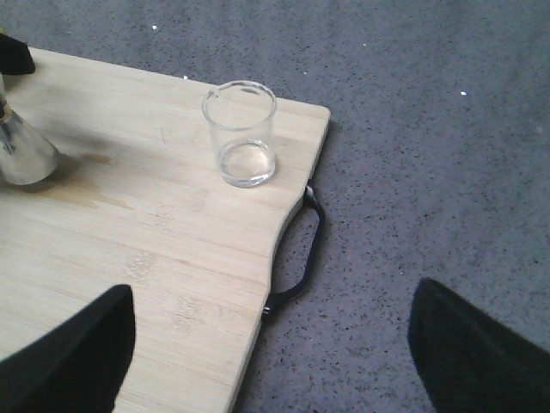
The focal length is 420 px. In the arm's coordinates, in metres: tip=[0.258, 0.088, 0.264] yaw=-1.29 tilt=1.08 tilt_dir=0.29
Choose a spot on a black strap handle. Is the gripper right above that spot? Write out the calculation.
Black strap handle: at (278, 300)
Going straight down, the gripper lands: below the picture
Gap right in the picture ≈ -0.004 m
Gap up in the picture ≈ 0.070 m
Picture right, in the arm's axes = (cos(yaw), sin(yaw)) = (cos(-1.29), sin(-1.29)) = (0.277, -0.961)
Picture up, in the arm's axes = (-sin(yaw), cos(yaw)) = (0.961, 0.277)
Move = gap right * picture right + gap up * picture up = -0.004 * (0.277, -0.961) + 0.070 * (0.961, 0.277) = (0.066, 0.023) m
Goal = tip + move = (0.258, 0.088) + (0.066, 0.023) = (0.324, 0.111) m
Length of the move = sqrt(0.066^2 + 0.023^2) = 0.070 m
Lined up (within 0.02 m)? 0.070 >= 0.02, so no
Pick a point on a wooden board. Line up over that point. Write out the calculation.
Wooden board: at (136, 210)
Going straight down, the gripper lands: below the picture
Gap right in the picture ≈ -0.102 m
Gap up in the picture ≈ 0.139 m
Picture right, in the arm's axes = (cos(yaw), sin(yaw)) = (cos(-1.29), sin(-1.29)) = (0.277, -0.961)
Picture up, in the arm's axes = (-sin(yaw), cos(yaw)) = (0.961, 0.277)
Move = gap right * picture right + gap up * picture up = -0.102 * (0.277, -0.961) + 0.139 * (0.961, 0.277) = (0.105, 0.137) m
Goal = tip + move = (0.258, 0.088) + (0.105, 0.137) = (0.363, 0.225) m
Length of the move = sqrt(0.105^2 + 0.137^2) = 0.173 m
Lined up already (within 0.02 m)? 0.173 >= 0.02, so no
